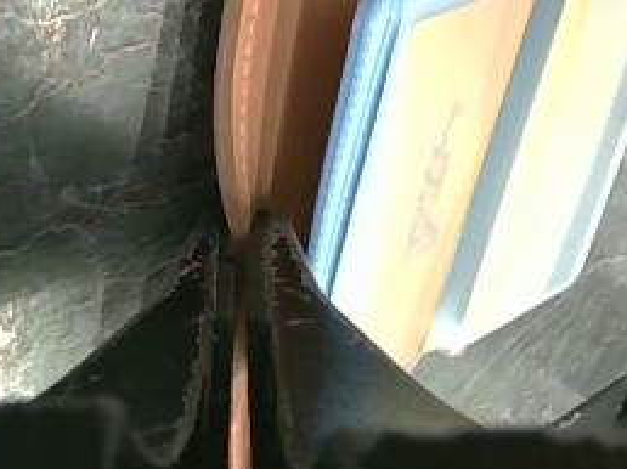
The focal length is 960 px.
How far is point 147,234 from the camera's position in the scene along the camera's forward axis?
0.142 metres

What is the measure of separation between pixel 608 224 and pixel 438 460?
0.280 meters

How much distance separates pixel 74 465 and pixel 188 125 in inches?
4.17

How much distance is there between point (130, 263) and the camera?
142 mm

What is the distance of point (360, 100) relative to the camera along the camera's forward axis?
146mm

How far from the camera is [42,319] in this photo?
13.5cm

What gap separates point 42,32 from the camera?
0.109 metres

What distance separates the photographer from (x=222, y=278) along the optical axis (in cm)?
11.9

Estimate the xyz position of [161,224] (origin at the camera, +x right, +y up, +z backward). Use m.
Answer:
(-0.023, 0.002, -0.143)

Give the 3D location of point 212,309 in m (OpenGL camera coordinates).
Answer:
(-0.011, -0.008, -0.107)

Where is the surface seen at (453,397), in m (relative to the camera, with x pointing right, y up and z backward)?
(0.038, -0.044, -0.271)

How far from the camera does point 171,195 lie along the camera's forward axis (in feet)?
0.463

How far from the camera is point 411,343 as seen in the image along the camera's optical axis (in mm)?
207

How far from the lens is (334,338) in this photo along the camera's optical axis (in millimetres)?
98
